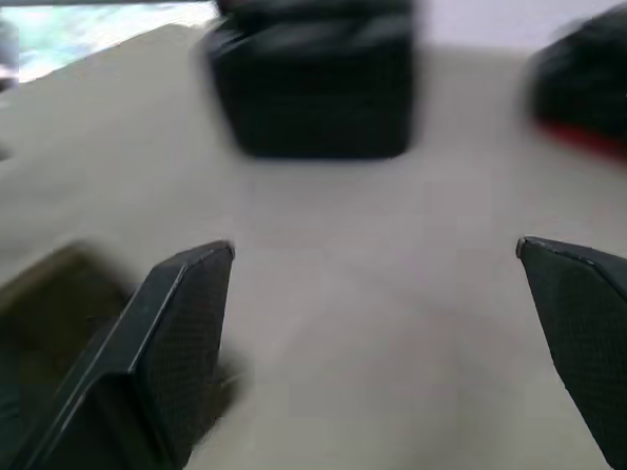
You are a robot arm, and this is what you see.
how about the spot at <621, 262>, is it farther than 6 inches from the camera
no
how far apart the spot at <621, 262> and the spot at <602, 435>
approximately 1.2 inches
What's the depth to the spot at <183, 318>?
approximately 2.8 inches
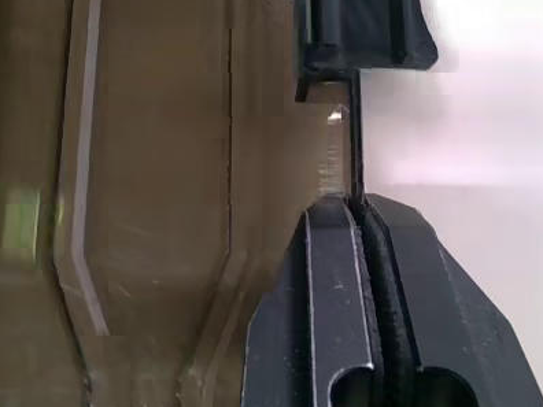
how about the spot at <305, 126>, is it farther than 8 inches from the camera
no
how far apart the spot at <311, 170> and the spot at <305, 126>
approximately 0.4 inches
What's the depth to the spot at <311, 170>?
approximately 4.3 inches
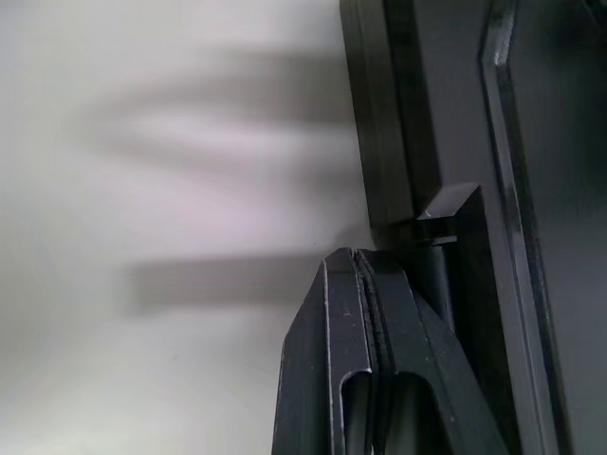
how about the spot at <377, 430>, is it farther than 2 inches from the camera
yes
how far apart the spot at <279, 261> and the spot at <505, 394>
approximately 2.4 inches
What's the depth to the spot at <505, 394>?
approximately 2.7 inches
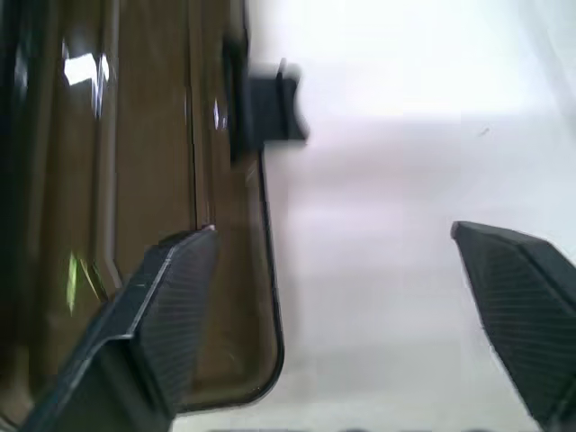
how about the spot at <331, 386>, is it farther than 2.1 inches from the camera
yes
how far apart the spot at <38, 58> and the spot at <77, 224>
approximately 2.8 inches
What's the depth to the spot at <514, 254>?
approximately 2.9 inches
